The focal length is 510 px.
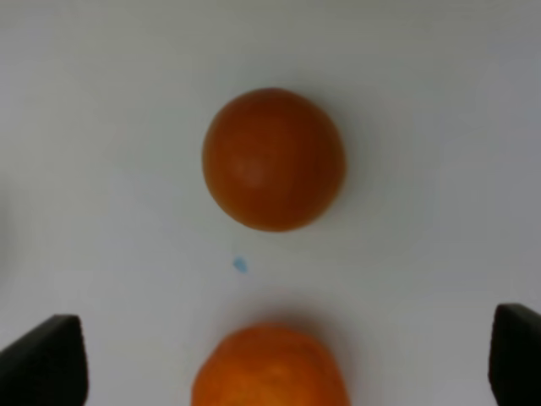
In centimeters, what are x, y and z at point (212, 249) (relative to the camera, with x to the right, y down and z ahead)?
(-2.9, 2.2, 26.3)

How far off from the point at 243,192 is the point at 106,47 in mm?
117

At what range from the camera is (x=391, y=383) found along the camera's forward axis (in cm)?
25.4

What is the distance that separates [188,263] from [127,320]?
0.045 metres

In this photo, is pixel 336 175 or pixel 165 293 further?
pixel 165 293

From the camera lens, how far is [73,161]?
269 millimetres

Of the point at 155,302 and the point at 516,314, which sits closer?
the point at 516,314

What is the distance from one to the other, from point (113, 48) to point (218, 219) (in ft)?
0.337

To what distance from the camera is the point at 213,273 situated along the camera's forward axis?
0.263 m

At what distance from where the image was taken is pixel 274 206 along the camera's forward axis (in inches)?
8.38

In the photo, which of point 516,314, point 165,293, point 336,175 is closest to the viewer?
point 516,314

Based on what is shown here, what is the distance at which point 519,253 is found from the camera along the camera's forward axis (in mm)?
245

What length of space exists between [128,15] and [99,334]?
166mm

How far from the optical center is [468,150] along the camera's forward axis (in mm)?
246

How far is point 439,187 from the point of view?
248 millimetres

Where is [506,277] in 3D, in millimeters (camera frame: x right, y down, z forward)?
(113, 34, 246)

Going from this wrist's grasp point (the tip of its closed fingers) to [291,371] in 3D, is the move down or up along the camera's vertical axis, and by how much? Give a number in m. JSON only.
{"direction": "down", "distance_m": 0.039}

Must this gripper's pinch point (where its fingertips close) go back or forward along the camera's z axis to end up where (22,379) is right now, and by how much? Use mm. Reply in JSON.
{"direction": "back", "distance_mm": 32}

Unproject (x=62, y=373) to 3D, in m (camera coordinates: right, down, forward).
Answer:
(-0.042, 0.034, 0.104)

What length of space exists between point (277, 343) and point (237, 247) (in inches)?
2.22

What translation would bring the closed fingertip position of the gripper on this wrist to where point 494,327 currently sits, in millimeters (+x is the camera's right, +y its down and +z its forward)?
(48, -2, 1)

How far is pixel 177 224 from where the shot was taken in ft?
0.866

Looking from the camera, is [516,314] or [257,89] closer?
[516,314]

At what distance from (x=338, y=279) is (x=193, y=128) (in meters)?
0.106

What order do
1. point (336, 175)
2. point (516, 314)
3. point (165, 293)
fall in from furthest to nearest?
point (165, 293)
point (336, 175)
point (516, 314)

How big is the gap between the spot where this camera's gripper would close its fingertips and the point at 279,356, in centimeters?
10.6

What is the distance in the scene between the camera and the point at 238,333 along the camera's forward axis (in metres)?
0.239
